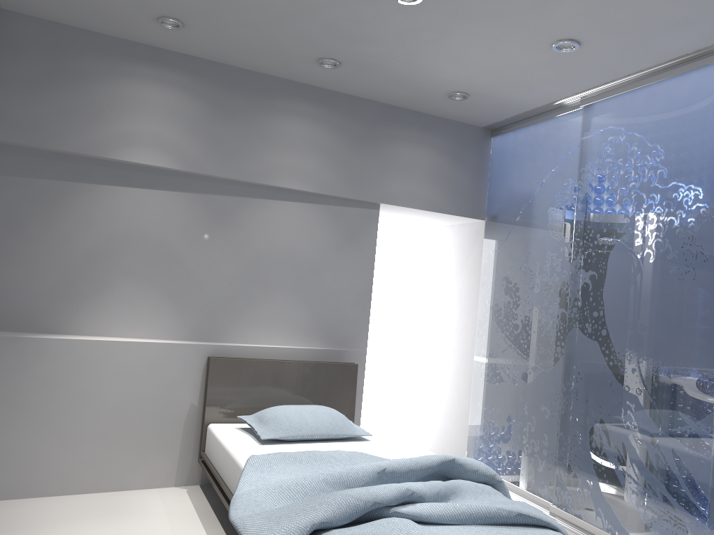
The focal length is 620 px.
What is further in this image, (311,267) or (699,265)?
(311,267)

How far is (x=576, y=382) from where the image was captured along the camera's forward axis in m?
3.88

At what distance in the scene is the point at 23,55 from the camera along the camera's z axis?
3587 millimetres

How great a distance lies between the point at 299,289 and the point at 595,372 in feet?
6.62

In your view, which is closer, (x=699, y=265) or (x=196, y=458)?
(x=699, y=265)

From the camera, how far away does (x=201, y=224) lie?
4.10m

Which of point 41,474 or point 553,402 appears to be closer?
point 41,474

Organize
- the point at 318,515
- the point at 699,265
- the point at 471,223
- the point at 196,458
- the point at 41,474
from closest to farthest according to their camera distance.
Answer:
the point at 318,515 → the point at 699,265 → the point at 41,474 → the point at 196,458 → the point at 471,223

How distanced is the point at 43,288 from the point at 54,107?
3.54 feet

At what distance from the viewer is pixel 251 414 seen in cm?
399

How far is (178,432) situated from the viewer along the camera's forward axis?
389cm

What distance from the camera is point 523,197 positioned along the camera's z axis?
4578 mm

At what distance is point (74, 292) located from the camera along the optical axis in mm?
3789

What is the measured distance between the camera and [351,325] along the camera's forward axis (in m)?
4.54

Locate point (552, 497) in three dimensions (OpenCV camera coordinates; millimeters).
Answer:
(1267, 1488, 4006)

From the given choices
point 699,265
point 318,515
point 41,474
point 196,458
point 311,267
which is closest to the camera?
point 318,515

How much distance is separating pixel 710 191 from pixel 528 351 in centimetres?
165

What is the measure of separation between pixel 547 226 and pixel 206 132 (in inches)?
94.8

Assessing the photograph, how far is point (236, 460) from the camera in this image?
3.14 metres

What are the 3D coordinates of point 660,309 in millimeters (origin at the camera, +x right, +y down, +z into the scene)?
(1659, 230, 3379)

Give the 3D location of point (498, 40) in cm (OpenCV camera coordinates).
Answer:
(77, -124, 337)

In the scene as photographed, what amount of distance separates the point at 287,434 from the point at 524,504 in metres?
1.46

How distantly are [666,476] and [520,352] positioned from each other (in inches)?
53.9
